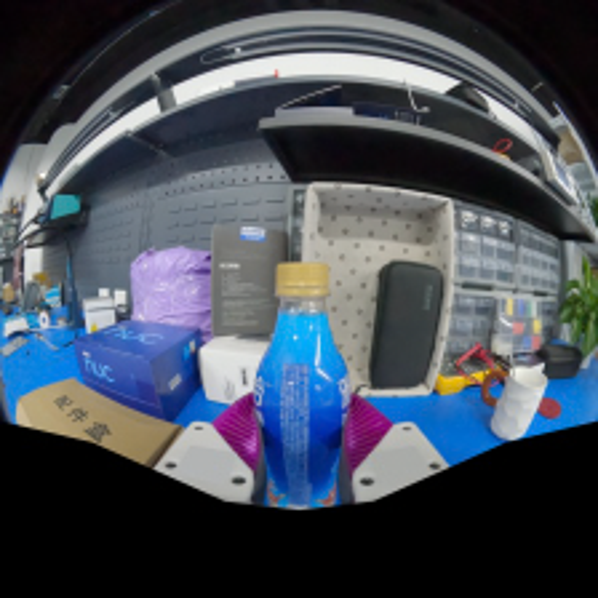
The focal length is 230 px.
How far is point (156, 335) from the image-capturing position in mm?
328

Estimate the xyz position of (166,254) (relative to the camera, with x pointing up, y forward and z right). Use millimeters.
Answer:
(88, 419, -275)

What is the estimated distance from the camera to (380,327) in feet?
1.179

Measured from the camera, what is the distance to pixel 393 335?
1.153ft

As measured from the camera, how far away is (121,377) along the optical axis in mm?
238

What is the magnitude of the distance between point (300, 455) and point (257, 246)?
356mm

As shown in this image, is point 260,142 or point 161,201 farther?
point 161,201

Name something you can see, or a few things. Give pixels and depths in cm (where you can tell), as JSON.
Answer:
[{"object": "flat brown cardboard package", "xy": [97, 420]}, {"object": "black upright panel", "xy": [407, 324], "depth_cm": 34.6}, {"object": "green plant", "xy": [577, 300]}, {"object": "dark blue box", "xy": [140, 361], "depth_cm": 23.3}, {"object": "pale speckled board", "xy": [375, 254], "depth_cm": 41.1}, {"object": "bottle", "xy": [303, 401], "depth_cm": 9.6}]

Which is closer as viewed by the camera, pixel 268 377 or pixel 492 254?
pixel 268 377

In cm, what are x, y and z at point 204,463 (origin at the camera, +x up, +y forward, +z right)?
(-6.0, 6.3, -3.5)

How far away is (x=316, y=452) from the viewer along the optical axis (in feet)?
0.324

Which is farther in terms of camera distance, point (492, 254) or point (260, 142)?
point (260, 142)

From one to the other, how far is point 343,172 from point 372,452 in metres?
0.552

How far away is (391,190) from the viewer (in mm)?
319

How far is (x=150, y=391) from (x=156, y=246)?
60.2 centimetres

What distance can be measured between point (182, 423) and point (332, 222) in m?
0.419

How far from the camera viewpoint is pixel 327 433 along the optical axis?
9.9 centimetres

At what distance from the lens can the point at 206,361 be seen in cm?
33.3
